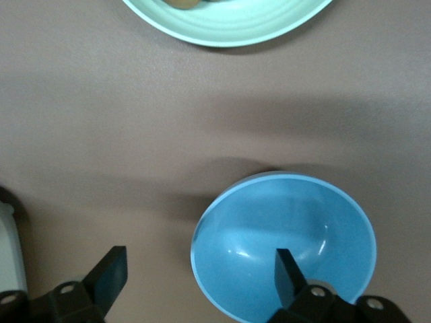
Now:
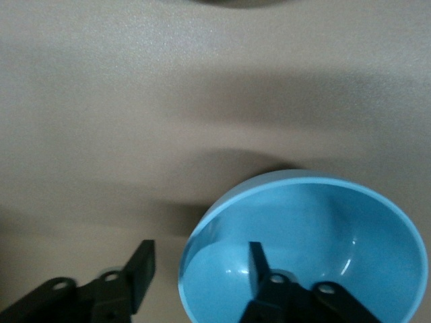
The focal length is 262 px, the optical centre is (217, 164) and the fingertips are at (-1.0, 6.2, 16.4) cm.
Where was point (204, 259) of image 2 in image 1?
[210, 239]
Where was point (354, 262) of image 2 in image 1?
[328, 244]
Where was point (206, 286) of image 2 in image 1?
[211, 262]
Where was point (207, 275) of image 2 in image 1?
[212, 252]
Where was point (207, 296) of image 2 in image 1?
[212, 269]
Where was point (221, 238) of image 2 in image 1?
[224, 222]
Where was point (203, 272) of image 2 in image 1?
[209, 249]
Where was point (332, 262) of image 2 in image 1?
[311, 244]
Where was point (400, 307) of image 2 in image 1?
[360, 278]
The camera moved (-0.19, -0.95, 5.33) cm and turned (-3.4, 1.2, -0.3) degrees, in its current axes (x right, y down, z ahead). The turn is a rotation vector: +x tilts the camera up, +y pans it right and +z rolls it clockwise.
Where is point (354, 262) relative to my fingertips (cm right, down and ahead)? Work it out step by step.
Match in image 1: (328, 244)
Lens distortion: small
With the camera's turn undone = (328, 244) rotated by (3.4, -1.2, 0.3) degrees = (319, 227)
Parallax in x = 319 - 354 = -35 px
Pixels from centre = 319 - 217 = 102 px
Depth = (focal length * move right - pixels from centre * move ahead) / parallax = (262 * (-0.19) - 102 * 5.33) / (-35) = (-49.78 - 543.66) / (-35) = -593.44 / (-35) = 17.0 cm
Right of the camera = (x - centre x) * depth / focal length = (354 - 217) * 17.0 / 262 = 8.9 cm
Down from the camera = (y - centre y) * depth / focal length = (262 - 164) * 17.0 / 262 = 6.4 cm
Offset = (right, down, depth) - fingertips = (8.9, 6.4, 17.0) - (-1.0, 6.2, 16.4) = (9.9, 0.2, 0.6) cm
Is that point where the fingertips would close? no
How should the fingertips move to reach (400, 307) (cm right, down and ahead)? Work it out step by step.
Match in image 1: (360, 278)
Lens distortion: small
With the camera's turn undone = (360, 278) rotated by (3.4, -1.2, 0.3) degrees = (349, 260)
Parallax in x = 349 - 400 = -51 px
Pixels from centre = 349 - 217 = 132 px
Depth = (focal length * move right - pixels from centre * move ahead) / parallax = (262 * (-0.19) - 132 * 5.33) / (-51) = (-49.78 - 703.56) / (-51) = -753.34 / (-51) = 14.8 cm
Right of the camera = (x - centre x) * depth / focal length = (400 - 217) * 14.8 / 262 = 10.3 cm
Down from the camera = (y - centre y) * depth / focal length = (307 - 164) * 14.8 / 262 = 8.1 cm
Offset = (right, down, depth) - fingertips = (10.3, 8.1, 14.8) - (-1.0, 6.2, 16.4) = (11.3, 1.9, -1.6) cm
Is that point where the fingertips would close? no
